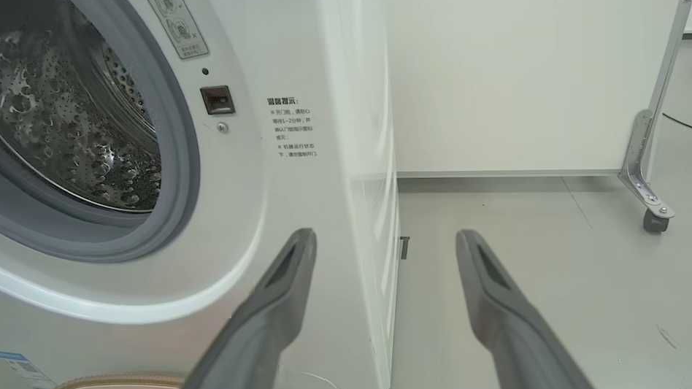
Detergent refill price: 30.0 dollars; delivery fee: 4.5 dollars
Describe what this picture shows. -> Two grey gripper fingers reach forward in front of a white front-loading washing machine, with a pale floor and a white panel on a wheeled metal stand to the right.
Which has more distance from the camera: the point at x=305, y=158 or the point at x=678, y=22? -> point at x=678, y=22
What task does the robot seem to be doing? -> It may be getting ready to load or unload laundry, though nothing is in its grip yet.
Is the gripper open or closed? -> The gripper is open, with a wide gap between its two fingers.
i need the depth for the point at x=557, y=204
(Unit: centimeters) Number only. -> 90.9
The castor seen at x=648, y=222 — depth in centimeters? Number only. -> 75.5
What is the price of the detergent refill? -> 30.0 dollars
